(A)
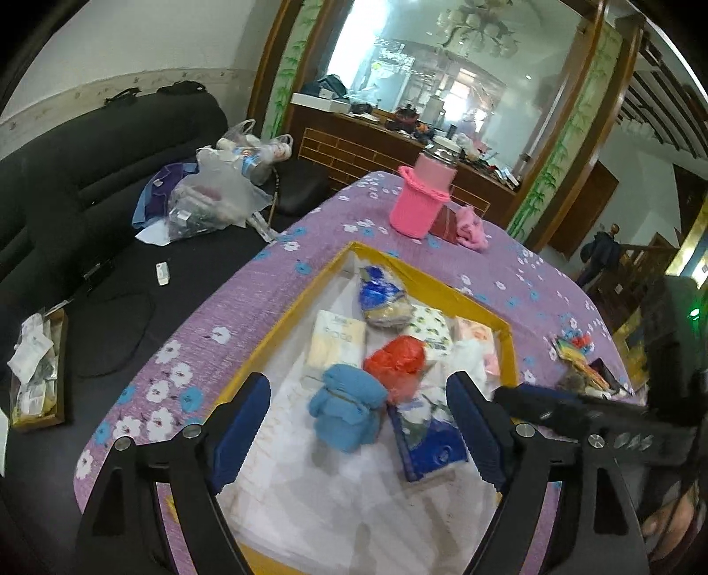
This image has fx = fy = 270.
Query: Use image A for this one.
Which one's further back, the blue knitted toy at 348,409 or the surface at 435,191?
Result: surface at 435,191
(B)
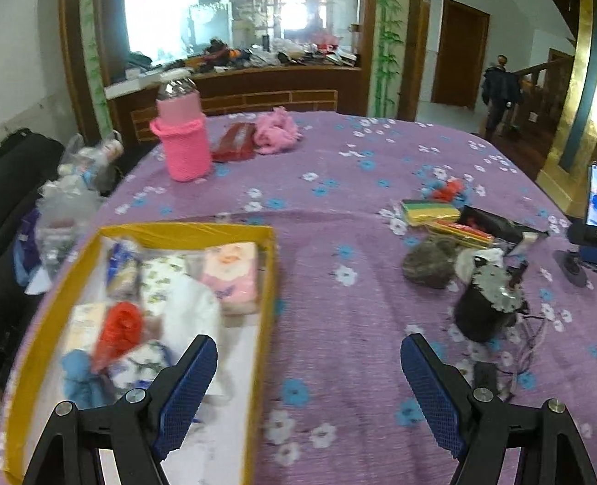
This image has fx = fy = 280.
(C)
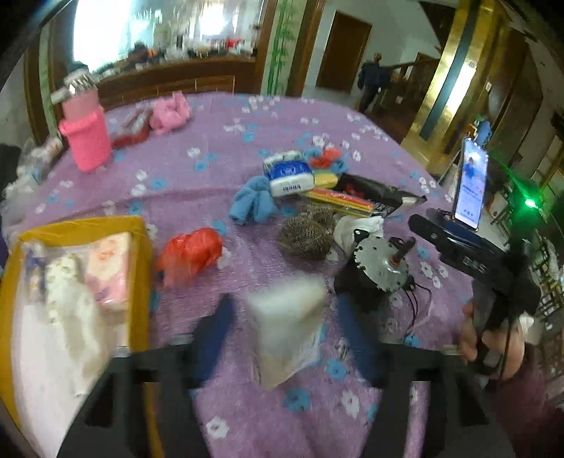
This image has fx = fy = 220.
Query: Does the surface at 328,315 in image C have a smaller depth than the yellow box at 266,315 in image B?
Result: Yes.
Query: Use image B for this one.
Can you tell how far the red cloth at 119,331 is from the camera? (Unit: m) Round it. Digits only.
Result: 0.20
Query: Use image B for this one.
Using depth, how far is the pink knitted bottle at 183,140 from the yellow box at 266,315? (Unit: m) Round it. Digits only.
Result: 0.32
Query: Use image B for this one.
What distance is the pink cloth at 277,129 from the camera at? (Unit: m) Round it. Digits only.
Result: 0.53
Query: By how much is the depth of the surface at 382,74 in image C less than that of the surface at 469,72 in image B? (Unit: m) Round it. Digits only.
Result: 1.31
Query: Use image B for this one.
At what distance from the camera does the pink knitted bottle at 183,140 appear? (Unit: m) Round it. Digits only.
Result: 0.40
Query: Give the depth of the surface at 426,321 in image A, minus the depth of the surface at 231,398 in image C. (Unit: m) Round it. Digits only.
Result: 0.16
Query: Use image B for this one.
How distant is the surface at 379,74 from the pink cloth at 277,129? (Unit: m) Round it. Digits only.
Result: 0.96
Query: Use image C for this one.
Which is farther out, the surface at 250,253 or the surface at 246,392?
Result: surface at 250,253
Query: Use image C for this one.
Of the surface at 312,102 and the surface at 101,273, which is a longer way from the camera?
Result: surface at 312,102
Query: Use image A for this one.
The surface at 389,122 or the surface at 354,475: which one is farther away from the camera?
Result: surface at 389,122
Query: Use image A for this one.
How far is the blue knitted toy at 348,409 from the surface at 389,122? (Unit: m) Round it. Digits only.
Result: 1.26
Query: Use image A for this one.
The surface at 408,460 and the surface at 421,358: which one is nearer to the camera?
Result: surface at 408,460
